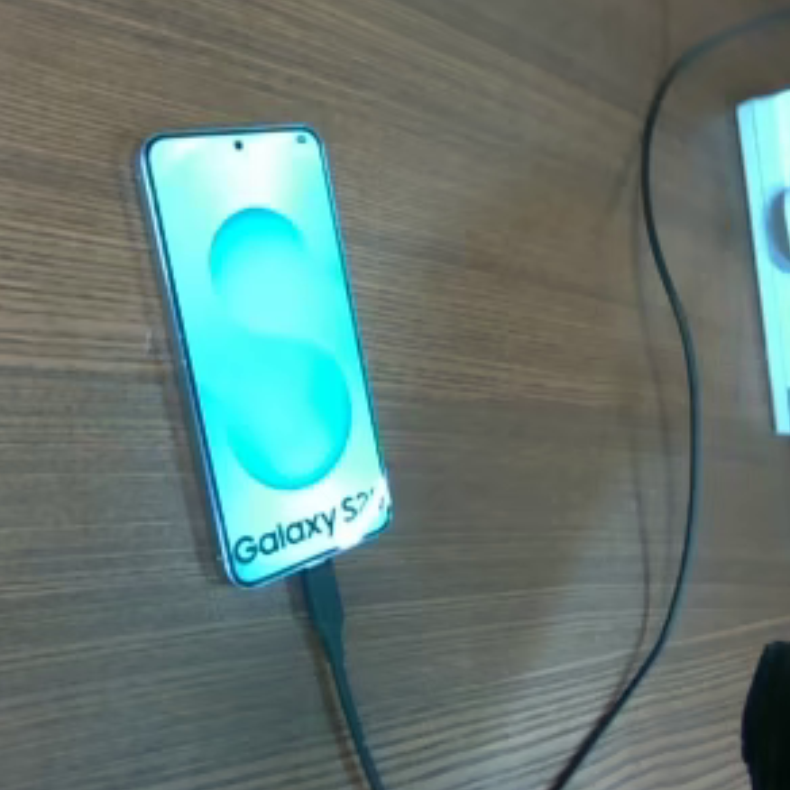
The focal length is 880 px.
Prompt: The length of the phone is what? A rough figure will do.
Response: Somewhere around 15 cm.

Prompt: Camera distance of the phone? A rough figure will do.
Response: Approximately 28 cm.

